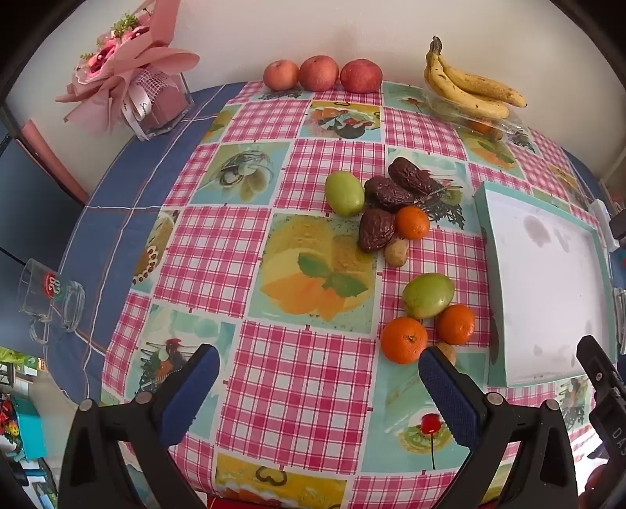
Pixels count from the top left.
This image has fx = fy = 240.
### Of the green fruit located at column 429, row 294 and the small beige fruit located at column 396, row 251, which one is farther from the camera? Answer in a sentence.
The small beige fruit is further.

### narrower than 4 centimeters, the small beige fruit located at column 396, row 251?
yes

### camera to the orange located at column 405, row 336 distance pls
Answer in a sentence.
The depth is 16.8 centimeters.

